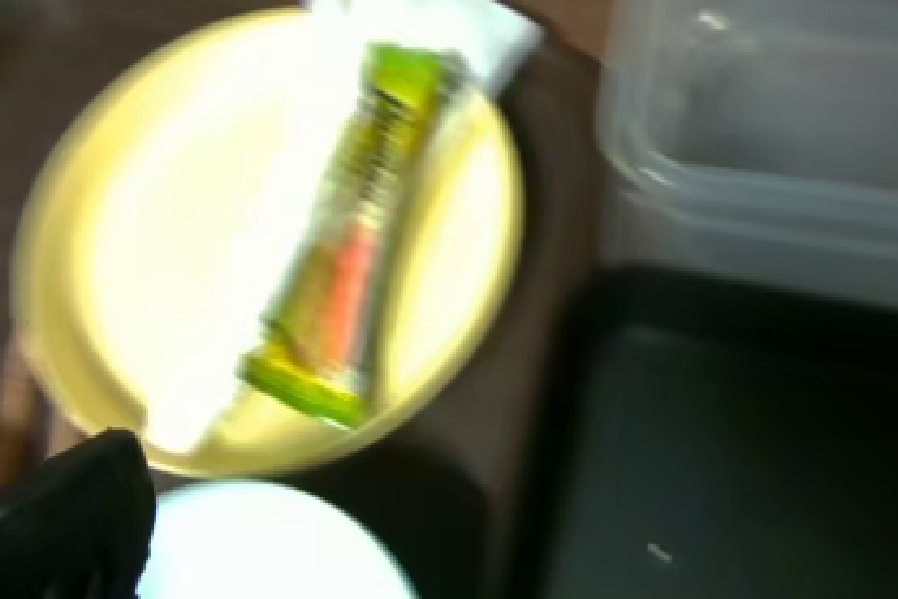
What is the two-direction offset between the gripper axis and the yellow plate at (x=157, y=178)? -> 0.164 m to the left; 0.063 m down
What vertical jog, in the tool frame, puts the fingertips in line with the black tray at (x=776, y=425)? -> 0.114 m down
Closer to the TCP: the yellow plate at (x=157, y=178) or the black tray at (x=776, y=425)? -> black tray
